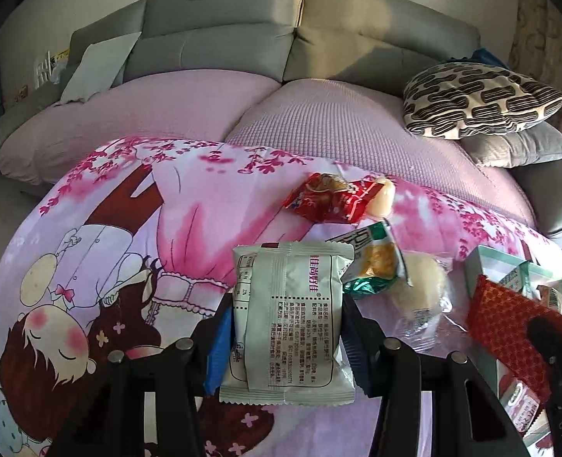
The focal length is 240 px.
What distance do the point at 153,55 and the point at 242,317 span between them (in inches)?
44.45

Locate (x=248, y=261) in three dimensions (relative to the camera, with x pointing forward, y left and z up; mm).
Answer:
(116, 16, -16)

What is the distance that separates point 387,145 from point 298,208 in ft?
0.807

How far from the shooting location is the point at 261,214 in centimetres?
23.5

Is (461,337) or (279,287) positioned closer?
(279,287)

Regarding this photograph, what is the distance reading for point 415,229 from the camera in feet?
0.794

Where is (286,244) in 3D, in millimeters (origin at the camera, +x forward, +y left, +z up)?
(124, -3, -9)

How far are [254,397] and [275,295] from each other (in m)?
0.050

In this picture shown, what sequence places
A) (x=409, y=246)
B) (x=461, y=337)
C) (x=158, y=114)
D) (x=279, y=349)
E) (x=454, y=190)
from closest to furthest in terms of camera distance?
(x=279, y=349), (x=461, y=337), (x=409, y=246), (x=454, y=190), (x=158, y=114)

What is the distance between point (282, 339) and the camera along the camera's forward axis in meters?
0.094

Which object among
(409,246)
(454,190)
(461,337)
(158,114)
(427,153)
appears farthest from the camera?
(158,114)

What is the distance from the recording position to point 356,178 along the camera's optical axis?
29.2 cm

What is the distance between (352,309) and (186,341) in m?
0.070

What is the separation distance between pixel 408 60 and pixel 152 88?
2.858 feet

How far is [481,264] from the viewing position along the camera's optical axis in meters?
0.175

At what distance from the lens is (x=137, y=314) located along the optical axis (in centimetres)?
15.4

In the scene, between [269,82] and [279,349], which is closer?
[279,349]

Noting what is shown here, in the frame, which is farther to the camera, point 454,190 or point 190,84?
point 190,84

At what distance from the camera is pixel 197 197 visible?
239mm

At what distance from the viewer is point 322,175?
0.755 ft

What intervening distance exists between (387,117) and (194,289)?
48.2 centimetres

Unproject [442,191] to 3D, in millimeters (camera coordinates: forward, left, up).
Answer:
(320, -262, 63)

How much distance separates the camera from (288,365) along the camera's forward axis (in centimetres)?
9.0
